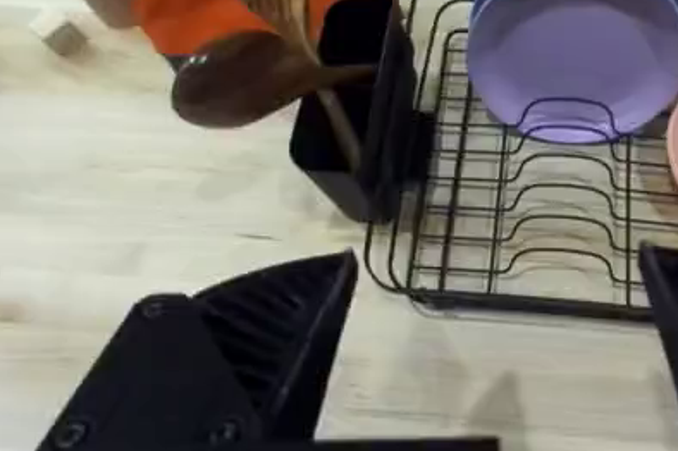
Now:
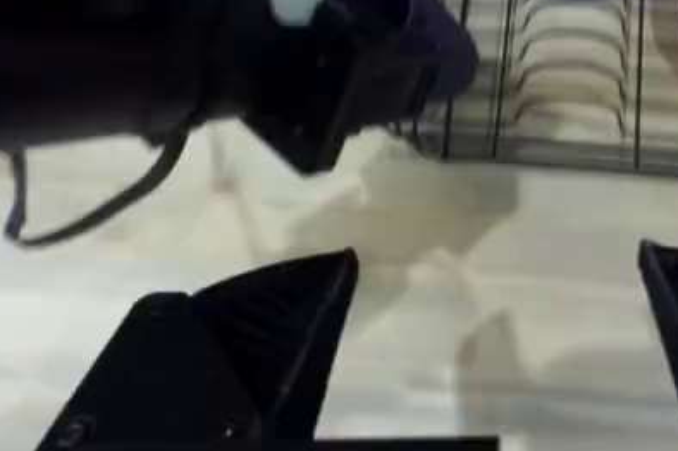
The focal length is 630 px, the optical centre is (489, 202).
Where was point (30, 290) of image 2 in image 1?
[8, 446]
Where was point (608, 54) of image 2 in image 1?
[598, 203]
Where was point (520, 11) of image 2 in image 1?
[513, 162]
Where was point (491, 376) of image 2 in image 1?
out of view
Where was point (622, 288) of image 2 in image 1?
[619, 443]
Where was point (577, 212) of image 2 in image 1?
[571, 362]
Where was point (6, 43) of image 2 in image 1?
moved
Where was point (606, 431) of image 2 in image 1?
out of view
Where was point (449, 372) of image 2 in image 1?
out of view
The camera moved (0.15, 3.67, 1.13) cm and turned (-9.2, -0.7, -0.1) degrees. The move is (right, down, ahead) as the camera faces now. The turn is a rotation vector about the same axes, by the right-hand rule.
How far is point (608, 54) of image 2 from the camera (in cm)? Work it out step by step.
Same point in image 1: (598, 203)
Lens distortion: small
Without the rotation = (598, 203) rotated by (9.2, 0.7, 0.1) degrees = (607, 101)
Shift in y = 101 - 54 = 47 px
Pixels from centre = 101 - 202 = -101 px
Depth = (focal length * move down - pixels from centre * move ahead) / shift = (630 * 3.67 - (-101) * 1.13) / 47 = (2312.1 - (-114.13)) / 47 = 2426.23 / 47 = 51.6 cm
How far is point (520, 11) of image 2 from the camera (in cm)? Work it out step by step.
Same point in image 1: (513, 162)
Lens distortion: small
Without the rotation = (513, 162) rotated by (9.2, 0.7, 0.1) degrees = (522, 58)
Shift in y = 58 - 11 = 47 px
Pixels from centre = 58 - 202 = -144 px
Depth = (focal length * move down - pixels from centre * move ahead) / shift = (630 * 3.67 - (-144) * 1.13) / 47 = (2312.1 - (-162.72)) / 47 = 2474.82 / 47 = 52.7 cm
